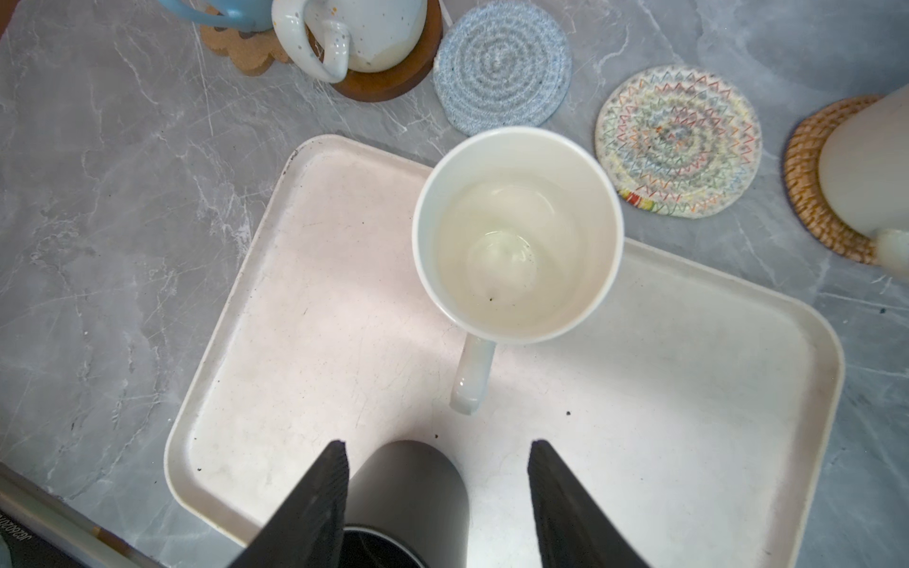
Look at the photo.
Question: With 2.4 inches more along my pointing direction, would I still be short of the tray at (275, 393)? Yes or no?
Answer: Yes.

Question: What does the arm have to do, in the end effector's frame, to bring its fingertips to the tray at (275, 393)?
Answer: Left by 12.1 centimetres, down by 9.0 centimetres, forward by 11.2 centimetres.

